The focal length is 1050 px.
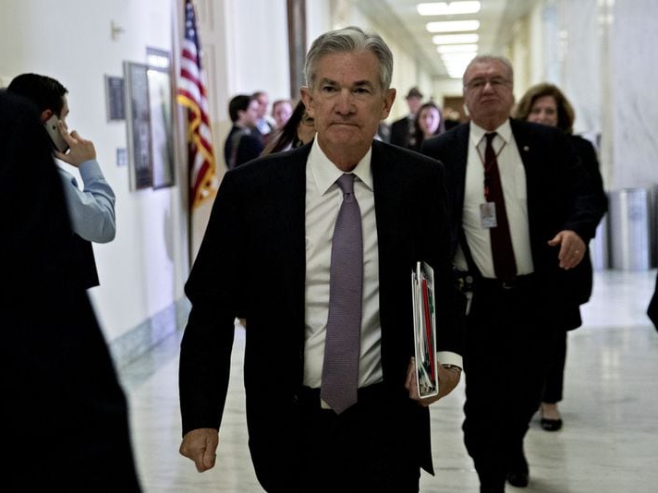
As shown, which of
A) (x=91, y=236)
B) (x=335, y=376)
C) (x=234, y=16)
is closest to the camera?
(x=335, y=376)

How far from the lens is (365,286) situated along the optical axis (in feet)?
8.75

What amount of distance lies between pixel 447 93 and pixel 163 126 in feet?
181

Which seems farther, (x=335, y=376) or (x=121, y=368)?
(x=121, y=368)

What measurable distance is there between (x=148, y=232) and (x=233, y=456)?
3.27 meters

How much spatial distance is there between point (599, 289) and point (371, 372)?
340 inches

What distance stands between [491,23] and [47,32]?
26.5m

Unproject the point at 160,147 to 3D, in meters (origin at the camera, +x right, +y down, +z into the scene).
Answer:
(-1.41, -0.83, 8.74)

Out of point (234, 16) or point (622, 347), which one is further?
point (234, 16)

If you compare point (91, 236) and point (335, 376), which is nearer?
point (335, 376)

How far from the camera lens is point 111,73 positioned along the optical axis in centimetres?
751

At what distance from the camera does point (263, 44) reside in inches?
578

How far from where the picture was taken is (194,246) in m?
9.63

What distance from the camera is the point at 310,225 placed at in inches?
106

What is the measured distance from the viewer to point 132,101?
26.0ft

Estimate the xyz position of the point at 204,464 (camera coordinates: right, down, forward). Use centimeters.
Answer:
(-30, 53, 252)

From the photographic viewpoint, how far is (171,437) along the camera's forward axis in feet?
19.2

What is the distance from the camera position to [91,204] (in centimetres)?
379

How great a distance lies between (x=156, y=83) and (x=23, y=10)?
107 inches

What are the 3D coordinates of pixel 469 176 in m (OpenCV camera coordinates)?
(0.58, -0.29, 4.37)

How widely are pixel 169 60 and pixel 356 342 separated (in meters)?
7.00

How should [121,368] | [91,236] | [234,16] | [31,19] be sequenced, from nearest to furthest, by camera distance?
[91,236] → [31,19] → [121,368] → [234,16]

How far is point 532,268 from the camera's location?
432 cm
